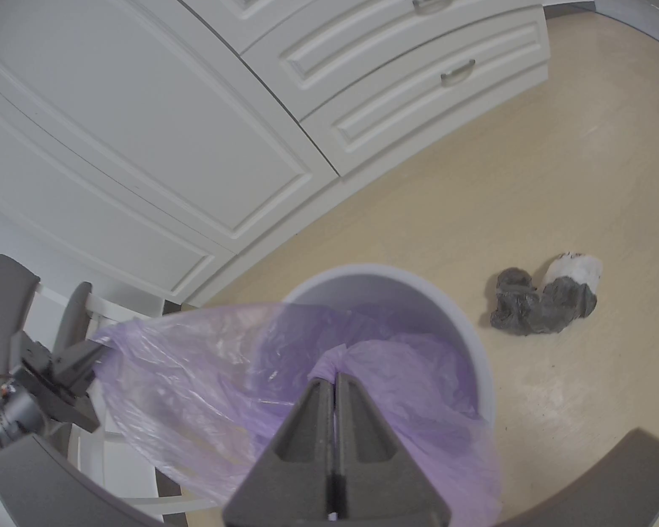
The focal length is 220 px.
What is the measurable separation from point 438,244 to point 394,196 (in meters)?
0.19

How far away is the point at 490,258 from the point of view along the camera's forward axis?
34.1cm

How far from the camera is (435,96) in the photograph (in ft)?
1.39

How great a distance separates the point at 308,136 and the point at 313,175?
100 mm

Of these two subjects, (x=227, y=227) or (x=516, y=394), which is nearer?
(x=516, y=394)

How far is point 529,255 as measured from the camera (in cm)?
30.0

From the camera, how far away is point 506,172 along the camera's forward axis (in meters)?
0.38

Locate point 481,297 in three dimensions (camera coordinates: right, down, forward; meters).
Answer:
(0.259, 0.057, 0.325)

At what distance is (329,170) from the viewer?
0.54 metres

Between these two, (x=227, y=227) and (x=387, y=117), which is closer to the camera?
(x=387, y=117)

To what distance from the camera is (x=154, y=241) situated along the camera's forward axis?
0.54m

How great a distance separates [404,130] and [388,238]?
0.28 m

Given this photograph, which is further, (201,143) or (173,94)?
(201,143)

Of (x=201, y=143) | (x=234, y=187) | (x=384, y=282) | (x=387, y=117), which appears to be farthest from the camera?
(x=234, y=187)

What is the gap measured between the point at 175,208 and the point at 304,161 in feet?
1.17

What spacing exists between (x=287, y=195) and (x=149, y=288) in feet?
2.06

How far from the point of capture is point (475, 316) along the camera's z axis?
0.32 m

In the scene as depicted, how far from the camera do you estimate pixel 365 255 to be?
0.51 metres

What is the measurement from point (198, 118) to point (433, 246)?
1.798 feet

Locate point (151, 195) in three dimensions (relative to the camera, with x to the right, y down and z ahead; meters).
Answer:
(-0.444, -0.171, 0.443)

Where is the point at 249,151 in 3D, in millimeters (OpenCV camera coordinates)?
(-180, -253, 446)

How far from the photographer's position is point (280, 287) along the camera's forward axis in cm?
62.4

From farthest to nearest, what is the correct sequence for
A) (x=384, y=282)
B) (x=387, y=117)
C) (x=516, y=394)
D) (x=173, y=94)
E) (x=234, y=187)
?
(x=234, y=187), (x=387, y=117), (x=173, y=94), (x=516, y=394), (x=384, y=282)
